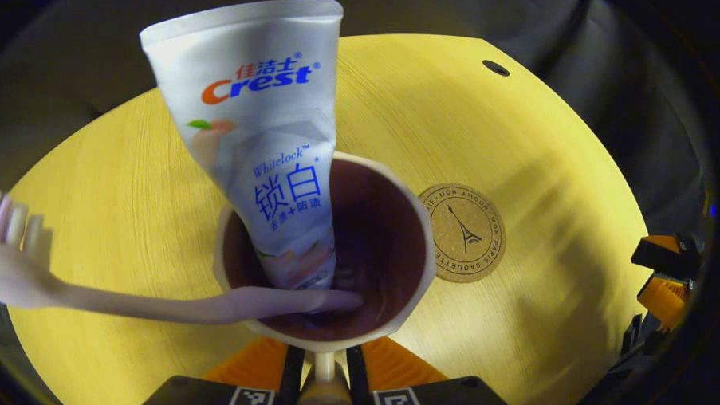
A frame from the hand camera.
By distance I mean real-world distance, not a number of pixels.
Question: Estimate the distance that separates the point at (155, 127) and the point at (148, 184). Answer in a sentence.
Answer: My estimate is 8.6 cm.

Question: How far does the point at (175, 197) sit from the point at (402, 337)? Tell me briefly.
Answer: Around 21.3 cm.

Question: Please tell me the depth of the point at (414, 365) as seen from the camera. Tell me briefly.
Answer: Somewhere near 8.4 cm.

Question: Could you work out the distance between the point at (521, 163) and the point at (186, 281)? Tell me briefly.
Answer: Close to 34.0 cm.

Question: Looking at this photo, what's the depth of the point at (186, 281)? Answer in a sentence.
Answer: I'd estimate 14.3 cm.

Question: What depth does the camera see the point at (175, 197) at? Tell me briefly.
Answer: Looks like 17.0 cm.

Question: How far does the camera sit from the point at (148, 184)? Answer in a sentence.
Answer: The camera is 17.0 cm from the point at (148, 184).

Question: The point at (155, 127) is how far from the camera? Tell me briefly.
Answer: Around 19.8 cm.

